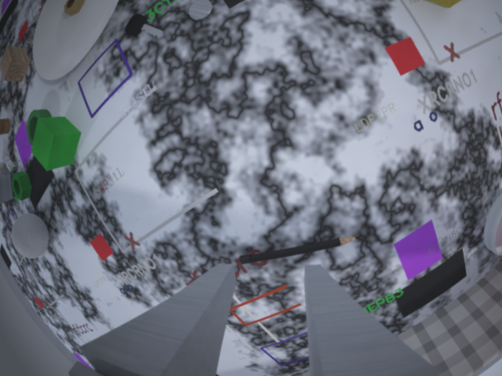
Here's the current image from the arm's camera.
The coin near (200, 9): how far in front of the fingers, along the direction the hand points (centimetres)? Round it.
About 10 cm.

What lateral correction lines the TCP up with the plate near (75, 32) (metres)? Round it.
Maybe 0.24 m to the left.

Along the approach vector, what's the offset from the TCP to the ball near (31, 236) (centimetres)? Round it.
It's 6 cm.

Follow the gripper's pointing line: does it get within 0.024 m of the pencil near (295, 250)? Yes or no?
no

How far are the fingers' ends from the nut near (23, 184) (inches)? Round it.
About 15 in.

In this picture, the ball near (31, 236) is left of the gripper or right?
Left, as far as I can tell.

